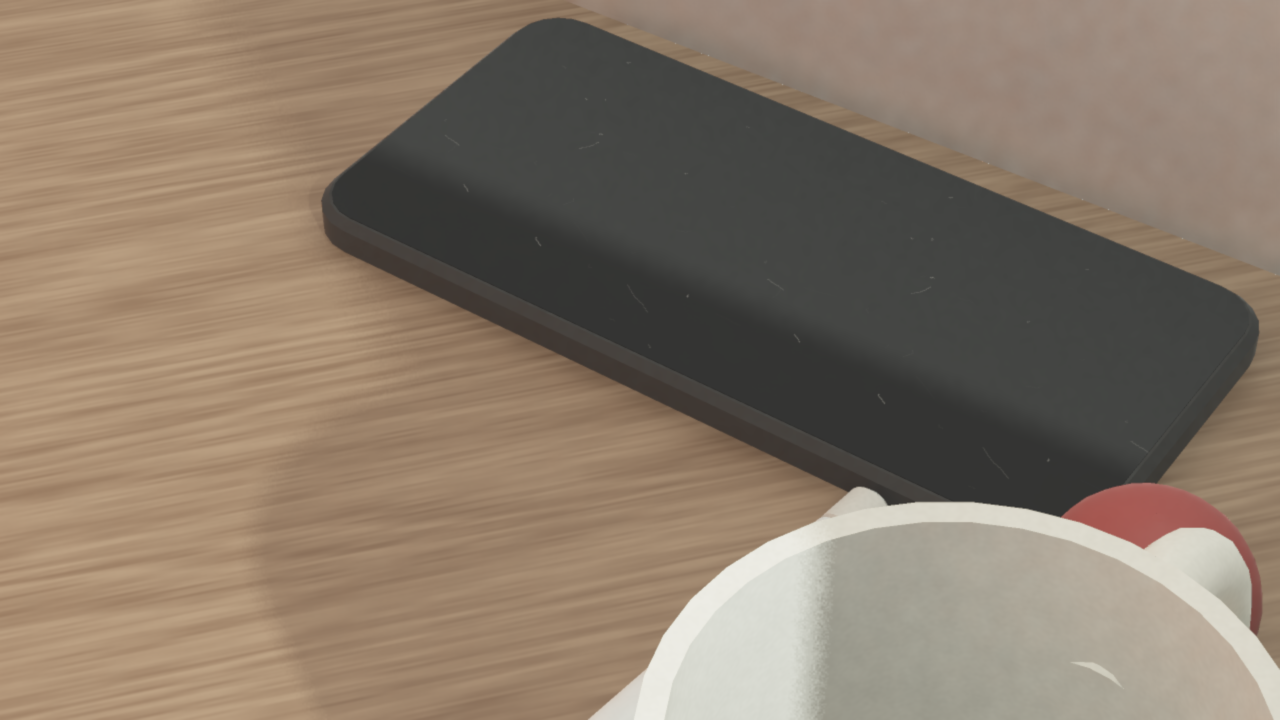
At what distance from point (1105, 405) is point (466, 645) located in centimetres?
11.3

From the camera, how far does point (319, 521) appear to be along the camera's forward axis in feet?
1.505

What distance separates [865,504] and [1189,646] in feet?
0.495

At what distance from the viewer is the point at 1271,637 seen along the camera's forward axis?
441 millimetres

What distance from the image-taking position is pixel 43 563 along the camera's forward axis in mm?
452

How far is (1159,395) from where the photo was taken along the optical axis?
469 millimetres

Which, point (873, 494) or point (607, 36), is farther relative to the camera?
point (607, 36)

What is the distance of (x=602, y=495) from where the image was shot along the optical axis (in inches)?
18.24

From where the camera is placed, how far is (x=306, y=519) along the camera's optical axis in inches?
18.08

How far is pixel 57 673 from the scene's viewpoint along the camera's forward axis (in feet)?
1.427

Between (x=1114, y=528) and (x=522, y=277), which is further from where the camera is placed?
(x=522, y=277)

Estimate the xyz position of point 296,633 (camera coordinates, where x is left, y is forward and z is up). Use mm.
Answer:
(53, 441, -42)

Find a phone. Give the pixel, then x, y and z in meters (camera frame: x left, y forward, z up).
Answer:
[791, 278], at (-0.026, 0.491, 0.014)

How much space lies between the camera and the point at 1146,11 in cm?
48.7

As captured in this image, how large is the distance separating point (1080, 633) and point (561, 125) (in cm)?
23.0

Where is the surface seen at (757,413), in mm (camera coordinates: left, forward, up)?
(-19, 466, -9)

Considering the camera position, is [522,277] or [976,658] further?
[522,277]

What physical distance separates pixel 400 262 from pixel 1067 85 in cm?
12.2
